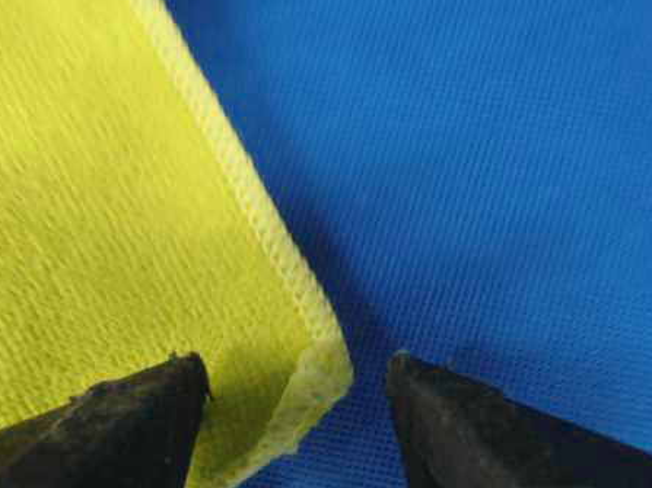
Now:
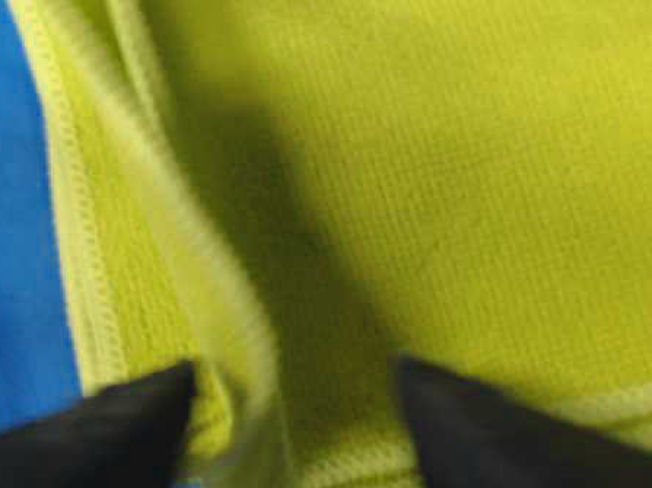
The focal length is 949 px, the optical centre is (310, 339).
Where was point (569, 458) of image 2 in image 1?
on the gripper
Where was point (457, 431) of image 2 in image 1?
on the gripper
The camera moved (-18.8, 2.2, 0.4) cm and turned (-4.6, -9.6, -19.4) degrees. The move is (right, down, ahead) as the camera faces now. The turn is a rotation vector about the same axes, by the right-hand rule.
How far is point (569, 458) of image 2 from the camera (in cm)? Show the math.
Same point in image 1: it moves with the camera, so can't triangulate
Depth ~ 9.8 cm
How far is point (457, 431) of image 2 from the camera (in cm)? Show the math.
Same point in image 1: it moves with the camera, so can't triangulate
Depth ~ 12.0 cm
